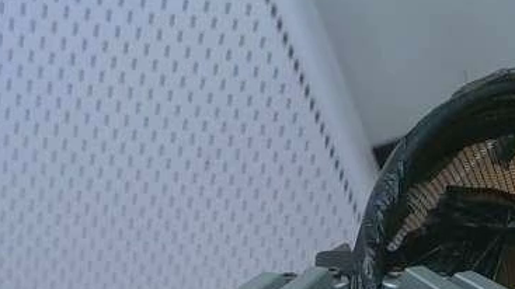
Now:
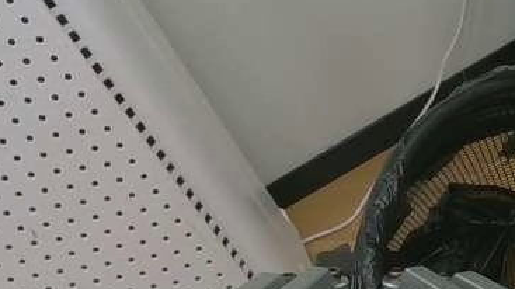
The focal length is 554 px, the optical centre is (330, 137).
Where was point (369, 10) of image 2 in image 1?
[498, 10]
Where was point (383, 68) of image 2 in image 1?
[499, 66]
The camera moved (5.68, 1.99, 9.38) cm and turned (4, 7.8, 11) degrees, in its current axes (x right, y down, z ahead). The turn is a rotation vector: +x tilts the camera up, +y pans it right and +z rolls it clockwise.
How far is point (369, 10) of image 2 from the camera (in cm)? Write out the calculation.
In image 1: (498, 10)
Lens distortion: small
Without the rotation = (498, 10) rotated by (-4, -7.8, -11) degrees = (395, 32)
Disparity in x = 395 - 369 = 26 px
Pixels from centre = 395 - 330 = 65 px
Depth = (focal length × move right - pixels from centre × move ahead) / disparity = (554 × 5.68 - 65 × 9.38) / 26 = (3146.72 - 609.7) / 26 = 2537.02 / 26 = 97.6 cm
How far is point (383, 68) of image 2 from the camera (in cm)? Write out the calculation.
In image 1: (499, 66)
Lens distortion: small
Without the rotation = (499, 66) rotated by (-4, -7.8, -11) degrees = (407, 84)
Disparity in x = 407 - 383 = 24 px
Pixels from centre = 407 - 330 = 77 px
Depth = (focal length × move right - pixels from centre × move ahead) / disparity = (554 × 5.68 - 77 × 9.38) / 24 = (3146.72 - 722.26) / 24 = 2424.46 / 24 = 101.0 cm
